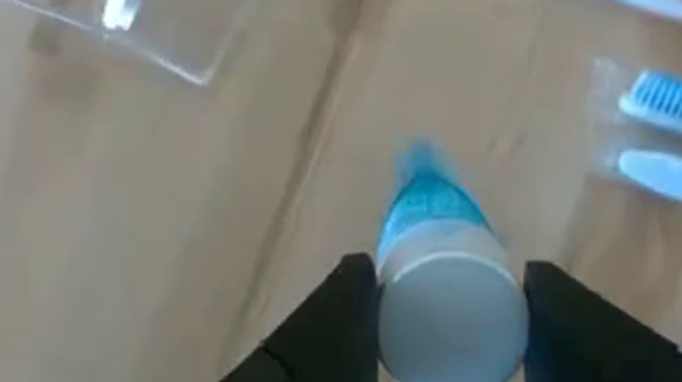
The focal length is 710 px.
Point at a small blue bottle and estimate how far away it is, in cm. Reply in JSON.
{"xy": [452, 324], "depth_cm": 9.8}
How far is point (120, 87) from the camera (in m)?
0.272
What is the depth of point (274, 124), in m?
0.266
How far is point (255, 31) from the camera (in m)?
0.270
